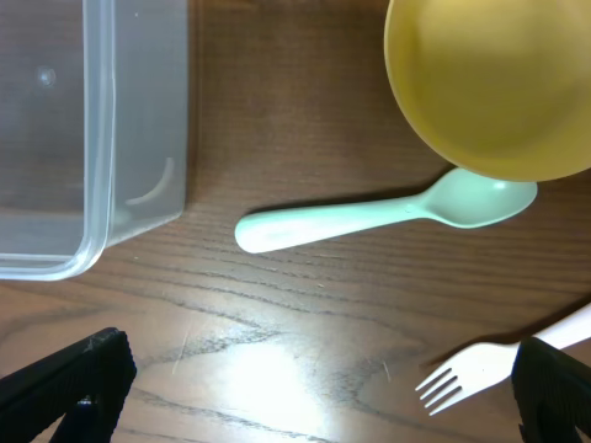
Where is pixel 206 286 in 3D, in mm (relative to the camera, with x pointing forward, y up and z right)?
(239, -38, -52)

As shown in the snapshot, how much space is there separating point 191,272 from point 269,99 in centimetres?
11.0

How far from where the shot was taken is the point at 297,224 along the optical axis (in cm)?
22.2

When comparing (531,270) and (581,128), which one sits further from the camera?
(531,270)

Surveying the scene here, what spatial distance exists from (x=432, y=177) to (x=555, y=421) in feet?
0.495

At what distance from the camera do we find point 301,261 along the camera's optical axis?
229mm

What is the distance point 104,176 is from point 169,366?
15.3 cm

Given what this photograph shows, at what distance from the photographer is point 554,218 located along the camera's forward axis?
205 millimetres

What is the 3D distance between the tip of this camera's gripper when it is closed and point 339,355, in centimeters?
14.5

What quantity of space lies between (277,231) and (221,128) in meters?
0.067

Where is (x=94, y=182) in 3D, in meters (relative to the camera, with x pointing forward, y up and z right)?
(0.137, 0.013, -0.067)

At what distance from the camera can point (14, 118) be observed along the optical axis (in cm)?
24.5

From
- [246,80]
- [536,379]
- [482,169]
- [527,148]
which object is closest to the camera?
[536,379]

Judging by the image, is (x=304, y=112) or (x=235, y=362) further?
(x=235, y=362)

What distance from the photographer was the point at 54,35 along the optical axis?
9.27 inches

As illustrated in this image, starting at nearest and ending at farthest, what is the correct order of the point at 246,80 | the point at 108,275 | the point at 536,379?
the point at 536,379
the point at 246,80
the point at 108,275

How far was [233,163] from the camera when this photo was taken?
229mm

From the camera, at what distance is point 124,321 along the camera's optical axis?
0.819 feet

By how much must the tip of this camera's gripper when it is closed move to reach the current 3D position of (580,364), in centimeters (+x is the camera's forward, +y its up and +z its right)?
(-2.0, 0.6, 5.1)

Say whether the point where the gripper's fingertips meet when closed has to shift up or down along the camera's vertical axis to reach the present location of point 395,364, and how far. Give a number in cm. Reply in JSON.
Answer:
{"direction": "down", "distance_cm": 4.8}

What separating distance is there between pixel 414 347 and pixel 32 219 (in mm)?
241

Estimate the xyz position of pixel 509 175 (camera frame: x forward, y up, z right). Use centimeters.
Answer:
(16.5, 2.0, 9.1)

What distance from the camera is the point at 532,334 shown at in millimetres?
214

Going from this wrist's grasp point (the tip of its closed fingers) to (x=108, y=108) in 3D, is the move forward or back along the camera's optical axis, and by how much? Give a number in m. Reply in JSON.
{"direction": "forward", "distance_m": 0.042}

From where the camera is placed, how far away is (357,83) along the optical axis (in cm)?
21.4

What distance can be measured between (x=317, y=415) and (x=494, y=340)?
0.368ft

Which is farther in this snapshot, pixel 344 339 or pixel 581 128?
pixel 344 339
